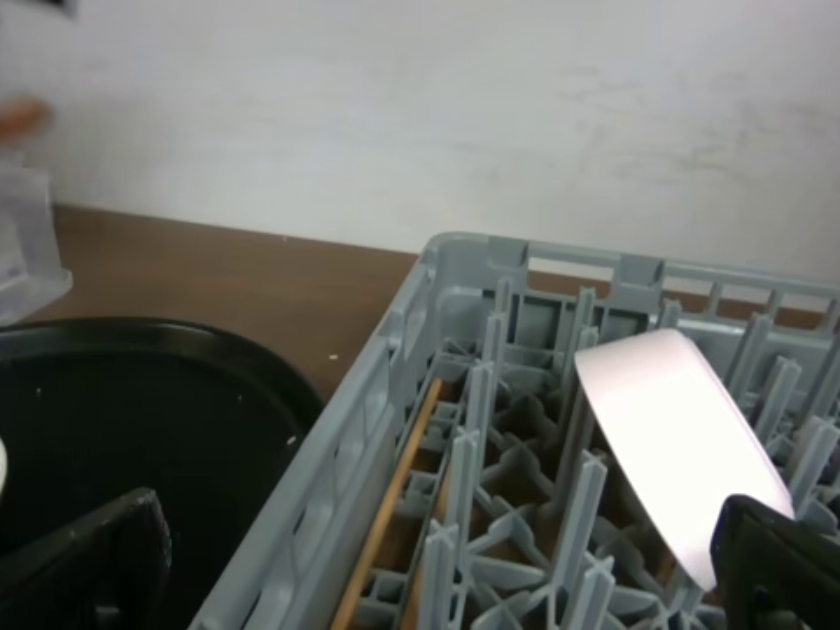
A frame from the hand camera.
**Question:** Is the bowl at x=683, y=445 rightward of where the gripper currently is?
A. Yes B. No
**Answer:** A

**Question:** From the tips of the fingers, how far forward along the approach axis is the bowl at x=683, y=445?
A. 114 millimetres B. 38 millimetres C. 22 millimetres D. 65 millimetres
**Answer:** A

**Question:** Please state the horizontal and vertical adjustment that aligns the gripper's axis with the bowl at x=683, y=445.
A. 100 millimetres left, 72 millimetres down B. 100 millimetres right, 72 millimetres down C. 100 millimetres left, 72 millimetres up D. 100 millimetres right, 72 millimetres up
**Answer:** B

